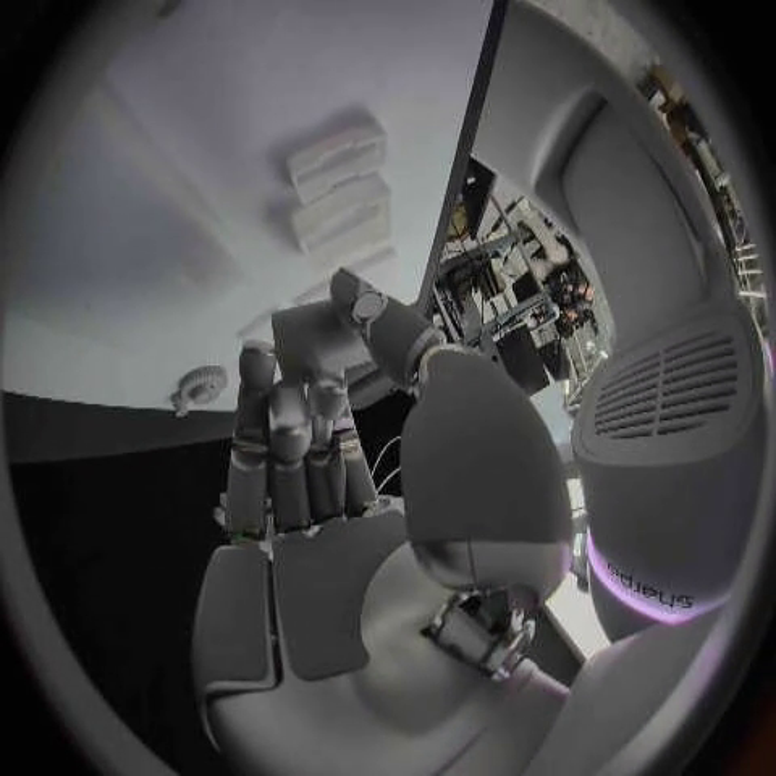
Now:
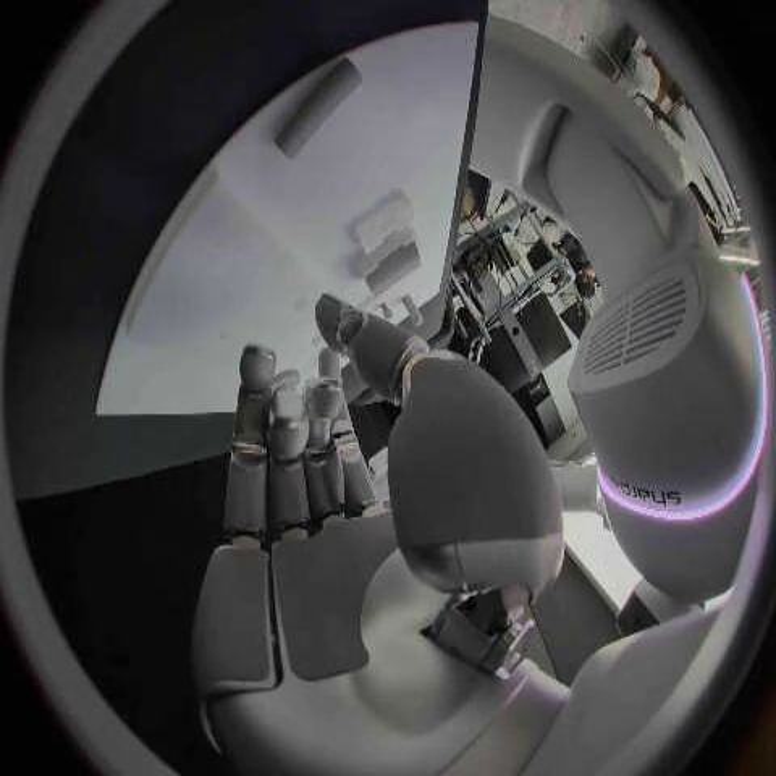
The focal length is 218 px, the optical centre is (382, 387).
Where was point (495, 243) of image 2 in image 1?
[483, 267]
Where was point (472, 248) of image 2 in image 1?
[459, 266]
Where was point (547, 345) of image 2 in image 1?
[526, 378]
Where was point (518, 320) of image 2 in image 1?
[497, 349]
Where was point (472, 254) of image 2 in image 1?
[458, 273]
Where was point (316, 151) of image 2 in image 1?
out of view
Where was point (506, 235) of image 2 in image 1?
[495, 260]
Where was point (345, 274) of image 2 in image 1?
[275, 237]
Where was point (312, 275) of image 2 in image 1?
[220, 229]
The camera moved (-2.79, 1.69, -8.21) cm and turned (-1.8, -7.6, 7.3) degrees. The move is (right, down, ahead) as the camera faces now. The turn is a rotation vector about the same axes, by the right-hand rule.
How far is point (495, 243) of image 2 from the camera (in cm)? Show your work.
In image 1: (483, 267)
Lens distortion: too large to triangulate
Depth ≈ 107.6 cm
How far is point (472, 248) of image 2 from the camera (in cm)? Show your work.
In image 1: (459, 266)
Lens distortion: too large to triangulate
Depth ≈ 106.8 cm
